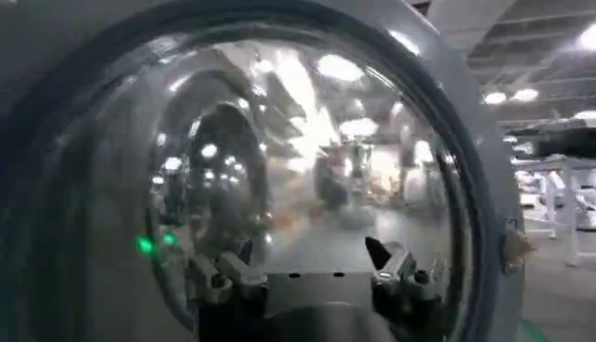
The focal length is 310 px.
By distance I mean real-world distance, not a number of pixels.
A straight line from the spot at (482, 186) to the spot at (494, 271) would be 7.6 centimetres long.
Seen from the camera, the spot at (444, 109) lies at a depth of 25.6 centimetres.
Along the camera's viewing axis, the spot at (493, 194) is 26.8 centimetres out.
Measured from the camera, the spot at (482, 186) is 26.6 centimetres away.
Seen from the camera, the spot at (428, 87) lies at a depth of 25.2 centimetres.
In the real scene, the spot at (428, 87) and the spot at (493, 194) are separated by 11.1 centimetres, point to point.
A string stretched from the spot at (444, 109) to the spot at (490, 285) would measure 15.9 centimetres.
